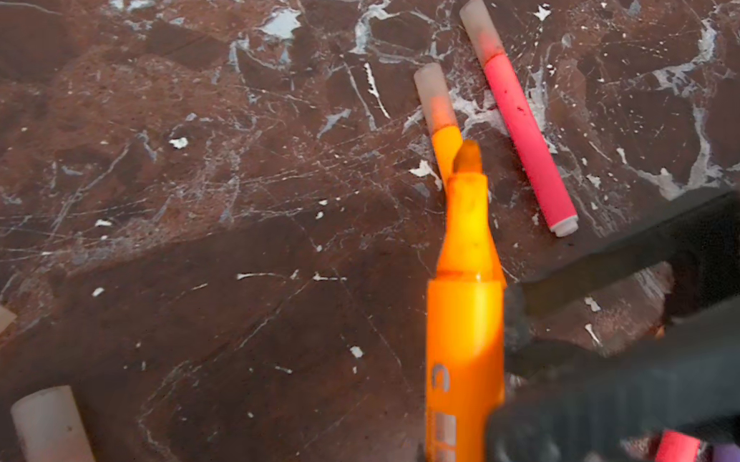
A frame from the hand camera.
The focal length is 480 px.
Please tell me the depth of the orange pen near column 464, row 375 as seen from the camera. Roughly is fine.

9 cm

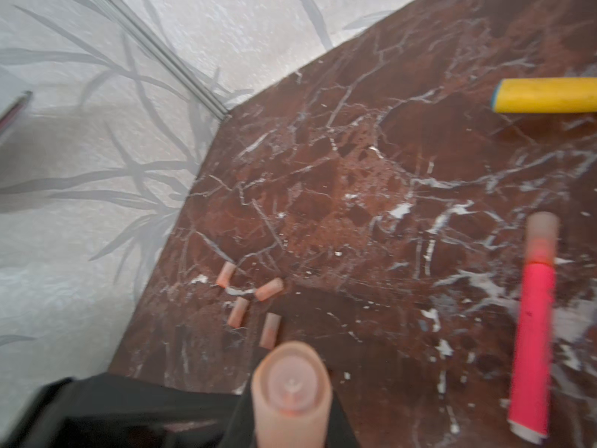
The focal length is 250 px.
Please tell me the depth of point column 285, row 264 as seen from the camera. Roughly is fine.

33 cm

